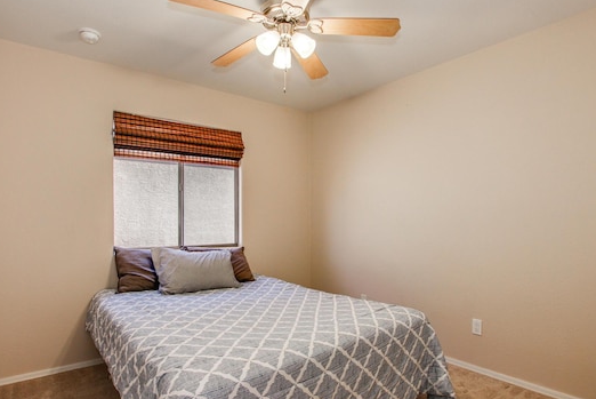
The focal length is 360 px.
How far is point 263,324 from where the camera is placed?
1845 mm

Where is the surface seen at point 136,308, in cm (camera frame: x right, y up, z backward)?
(-100, -67, -217)

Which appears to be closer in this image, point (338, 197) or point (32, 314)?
point (32, 314)

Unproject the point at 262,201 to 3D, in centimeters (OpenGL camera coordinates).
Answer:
(-38, -3, -375)

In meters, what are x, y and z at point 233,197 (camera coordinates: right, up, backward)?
(-0.66, 0.02, -3.64)

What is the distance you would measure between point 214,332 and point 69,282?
163 centimetres

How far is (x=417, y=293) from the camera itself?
3.02 metres

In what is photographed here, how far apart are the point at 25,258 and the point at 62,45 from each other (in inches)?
60.7

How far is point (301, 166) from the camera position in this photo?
4.11 metres

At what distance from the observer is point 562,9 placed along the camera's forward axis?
2.19 metres

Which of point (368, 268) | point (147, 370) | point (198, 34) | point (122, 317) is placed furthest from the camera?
point (368, 268)

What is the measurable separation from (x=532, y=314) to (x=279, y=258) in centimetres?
232

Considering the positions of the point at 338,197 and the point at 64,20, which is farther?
the point at 338,197

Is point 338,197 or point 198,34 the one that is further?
point 338,197

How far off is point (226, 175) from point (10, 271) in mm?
1888

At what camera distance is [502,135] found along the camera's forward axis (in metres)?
2.55

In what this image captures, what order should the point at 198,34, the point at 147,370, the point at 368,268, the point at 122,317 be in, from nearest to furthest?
1. the point at 147,370
2. the point at 122,317
3. the point at 198,34
4. the point at 368,268

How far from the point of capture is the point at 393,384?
1769mm

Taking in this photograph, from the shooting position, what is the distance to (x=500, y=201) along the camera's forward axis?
8.35 feet

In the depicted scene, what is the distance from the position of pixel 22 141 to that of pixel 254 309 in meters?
2.04

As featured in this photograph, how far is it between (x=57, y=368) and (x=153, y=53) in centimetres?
246

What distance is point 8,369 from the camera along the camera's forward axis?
242 centimetres

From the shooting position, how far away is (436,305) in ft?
9.48
